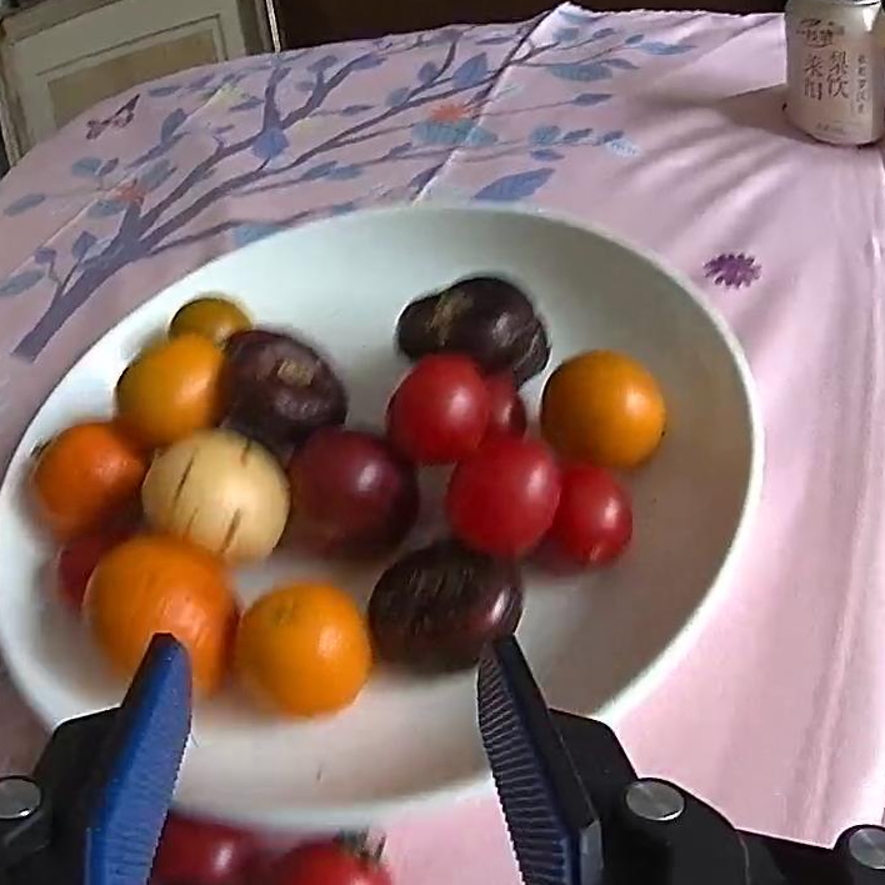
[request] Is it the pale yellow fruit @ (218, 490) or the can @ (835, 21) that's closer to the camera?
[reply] the pale yellow fruit
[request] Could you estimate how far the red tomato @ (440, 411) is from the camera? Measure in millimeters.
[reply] about 214 mm
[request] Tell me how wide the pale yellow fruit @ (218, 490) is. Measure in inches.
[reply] about 1.6 in
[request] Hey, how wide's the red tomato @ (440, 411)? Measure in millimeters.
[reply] about 29 mm
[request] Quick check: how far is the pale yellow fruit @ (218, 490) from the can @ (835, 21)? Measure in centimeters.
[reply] about 39.3 cm
